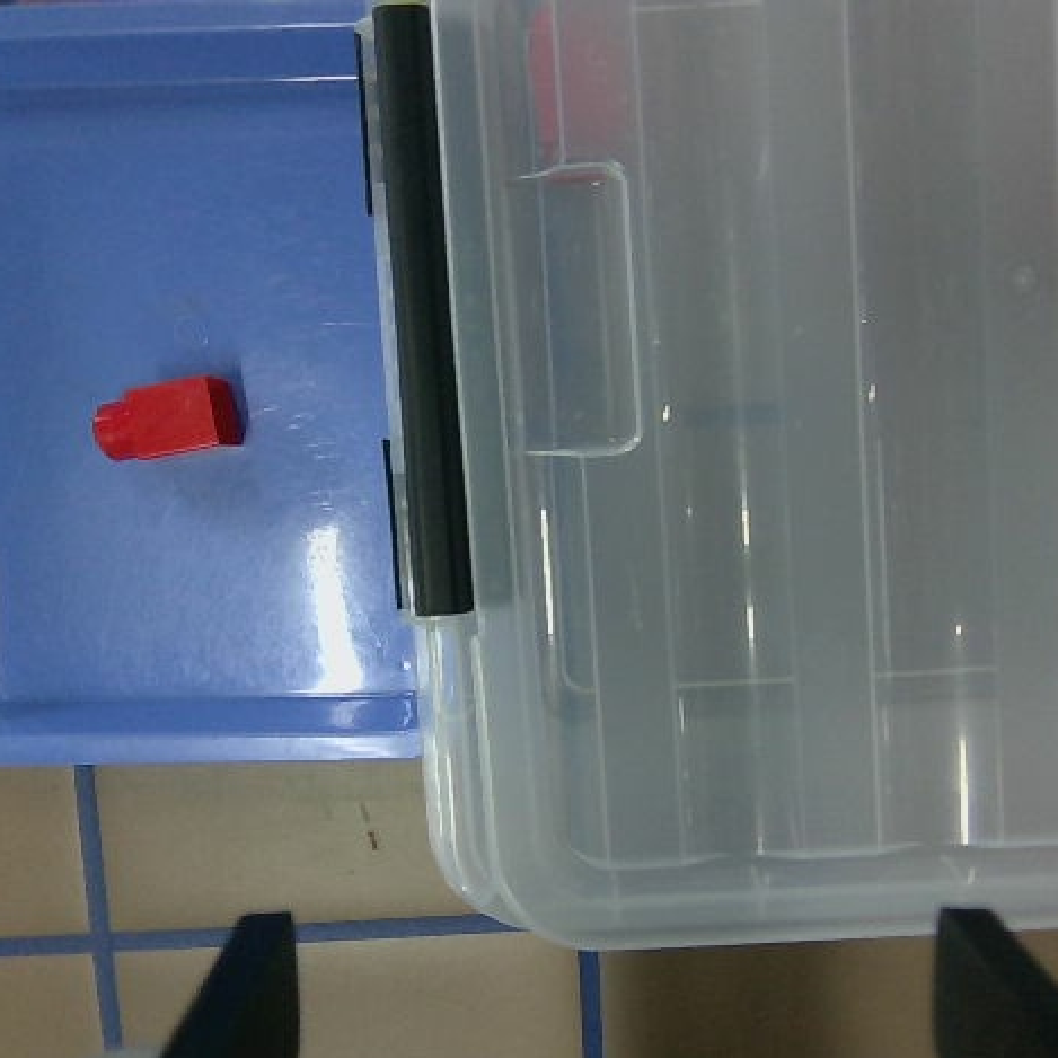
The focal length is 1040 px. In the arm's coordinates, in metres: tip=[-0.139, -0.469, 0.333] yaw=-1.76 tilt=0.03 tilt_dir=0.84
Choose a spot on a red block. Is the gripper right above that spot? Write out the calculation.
Red block: pixel (181, 416)
Spot straight below the gripper: (584, 603)
Offset right in the image ≈ -0.175 m
Offset up in the image ≈ 0.089 m
Image right, in the arm's axes = (cos(yaw), sin(yaw)) = (cos(-1.76), sin(-1.76)) = (-0.188, -0.982)
Image up, in the arm's axes = (-sin(yaw), cos(yaw)) = (0.982, -0.188)
Move = offset right · image right + offset up · image up = -0.175 · (-0.188, -0.982) + 0.089 · (0.982, -0.188) = (0.120, 0.155) m
Goal = tip + move = (-0.139, -0.469) + (0.120, 0.155) = (-0.019, -0.314) m
Length of the move = √(0.120² + 0.155²) = 0.196 m
Lined up (within 0.02 m)? 0.196 ≥ 0.02, so no
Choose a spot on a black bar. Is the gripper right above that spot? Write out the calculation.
Black bar: pixel (441, 580)
Spot straight below the gripper: (584, 603)
Offset right in the image ≈ -0.045 m
Offset up in the image ≈ 0.034 m
Image right, in the arm's axes = (cos(yaw), sin(yaw)) = (cos(-1.76), sin(-1.76)) = (-0.188, -0.982)
Image up, in the arm's axes = (-sin(yaw), cos(yaw)) = (0.982, -0.188)
Move = offset right · image right + offset up · image up = -0.045 · (-0.188, -0.982) + 0.034 · (0.982, -0.188) = (0.042, 0.038) m
Goal = tip + move = (-0.139, -0.469) + (0.042, 0.038) = (-0.097, -0.431) m
Length of the move = √(0.042² + 0.038²) = 0.057 m
Lined up (within 0.02 m)? 0.057 ≥ 0.02, so no
